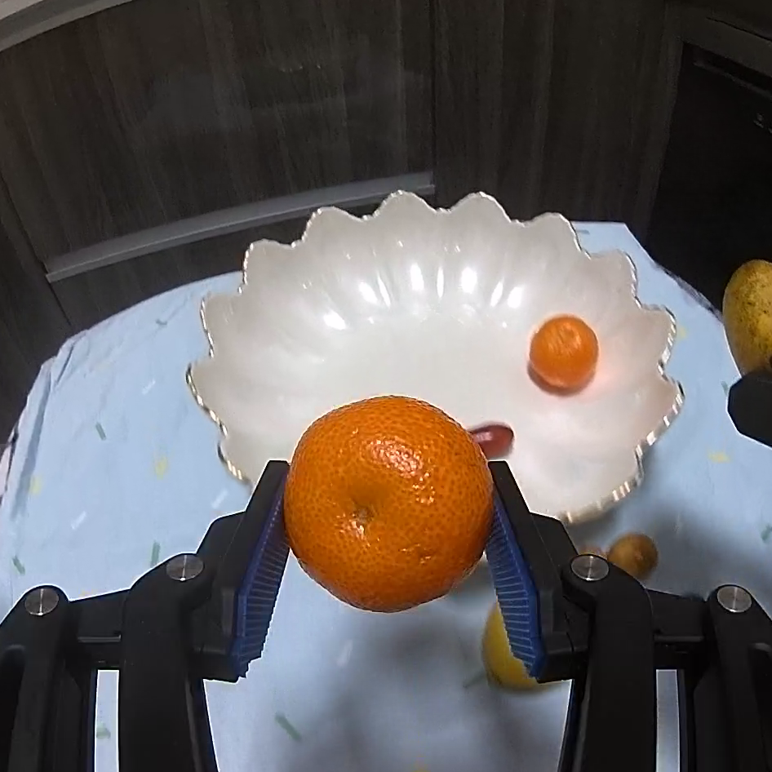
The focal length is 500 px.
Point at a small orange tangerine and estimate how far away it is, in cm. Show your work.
Position in the image: (561, 352)
Edge pixels: (563, 315), (563, 392)
Size in the image = 392 - 315 = 77 px
True size ≈ 4.8 cm
Depth = focal length × true size / size in the image = 500 × 4.8 / 77 = 31.2 cm
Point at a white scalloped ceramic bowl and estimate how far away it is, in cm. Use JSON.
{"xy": [416, 301], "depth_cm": 37.7}
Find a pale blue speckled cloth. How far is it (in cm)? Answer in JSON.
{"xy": [366, 725], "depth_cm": 18.0}
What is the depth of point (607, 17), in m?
0.550
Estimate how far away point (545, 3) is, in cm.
52.7
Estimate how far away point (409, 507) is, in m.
0.090
